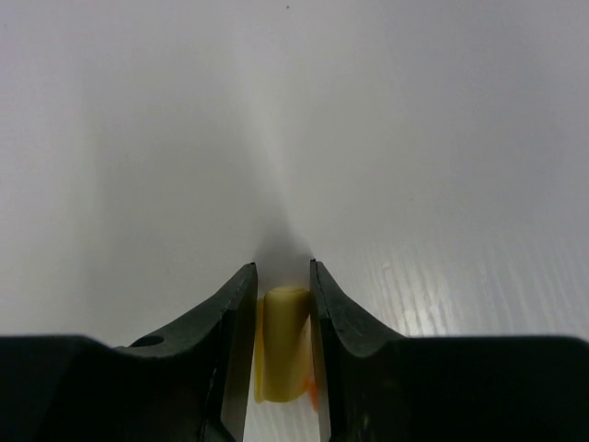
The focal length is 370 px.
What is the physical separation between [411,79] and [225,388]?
0.137 metres

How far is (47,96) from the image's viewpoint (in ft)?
0.523

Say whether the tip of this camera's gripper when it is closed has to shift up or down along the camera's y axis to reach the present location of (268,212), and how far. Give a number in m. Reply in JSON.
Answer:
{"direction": "up", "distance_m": 0.024}

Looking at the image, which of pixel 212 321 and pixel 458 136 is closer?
pixel 212 321

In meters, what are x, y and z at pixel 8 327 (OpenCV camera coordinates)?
(-0.124, 0.045, 0.155)

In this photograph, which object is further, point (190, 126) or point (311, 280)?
point (190, 126)

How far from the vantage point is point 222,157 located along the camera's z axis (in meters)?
0.154

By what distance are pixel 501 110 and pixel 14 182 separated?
0.695ft

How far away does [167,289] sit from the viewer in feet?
0.499

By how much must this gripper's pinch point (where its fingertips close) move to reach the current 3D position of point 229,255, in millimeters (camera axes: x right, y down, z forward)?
(-23, -6, 3)

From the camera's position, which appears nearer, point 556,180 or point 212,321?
point 212,321

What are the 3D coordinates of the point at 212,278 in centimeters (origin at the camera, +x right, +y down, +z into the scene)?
(-3.5, 2.3, 15.1)

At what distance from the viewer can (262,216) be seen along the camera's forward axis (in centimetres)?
15.2

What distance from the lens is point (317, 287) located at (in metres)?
0.114

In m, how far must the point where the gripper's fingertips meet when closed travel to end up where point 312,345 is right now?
0.032

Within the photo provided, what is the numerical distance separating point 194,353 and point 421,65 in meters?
0.145

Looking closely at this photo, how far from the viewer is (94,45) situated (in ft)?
0.524

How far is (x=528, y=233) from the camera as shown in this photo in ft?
0.484

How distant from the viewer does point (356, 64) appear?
15.4 centimetres

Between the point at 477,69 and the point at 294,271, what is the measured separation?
0.376 feet

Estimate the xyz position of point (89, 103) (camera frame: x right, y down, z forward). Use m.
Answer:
(-0.091, -0.053, 0.158)

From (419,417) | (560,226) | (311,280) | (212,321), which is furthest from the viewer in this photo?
(560,226)

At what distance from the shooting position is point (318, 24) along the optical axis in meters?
0.156

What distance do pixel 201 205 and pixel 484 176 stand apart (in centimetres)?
11.9

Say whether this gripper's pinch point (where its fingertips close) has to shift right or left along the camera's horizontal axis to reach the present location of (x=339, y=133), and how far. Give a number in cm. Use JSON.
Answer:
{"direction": "right", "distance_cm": 2.3}

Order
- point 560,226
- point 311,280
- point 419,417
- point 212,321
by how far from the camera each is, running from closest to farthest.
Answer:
point 419,417 < point 212,321 < point 311,280 < point 560,226

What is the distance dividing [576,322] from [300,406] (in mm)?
116
